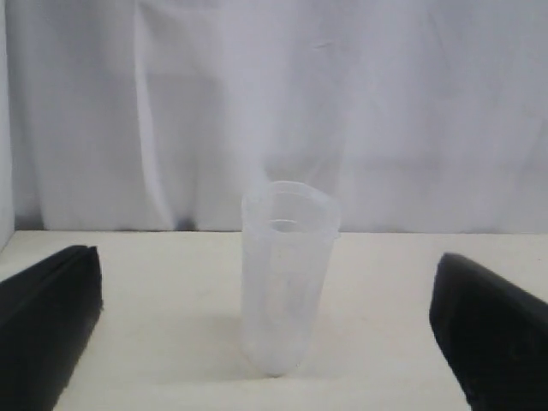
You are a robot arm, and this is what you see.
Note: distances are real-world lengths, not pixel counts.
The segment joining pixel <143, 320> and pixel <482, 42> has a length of 48.9 cm.
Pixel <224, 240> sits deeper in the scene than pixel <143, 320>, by 13.0 cm.
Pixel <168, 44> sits 44.1 cm from the camera.
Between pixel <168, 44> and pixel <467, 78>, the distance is 35.1 cm.
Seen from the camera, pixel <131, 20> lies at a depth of 42.4 cm.
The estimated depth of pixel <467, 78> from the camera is 51.2 cm.
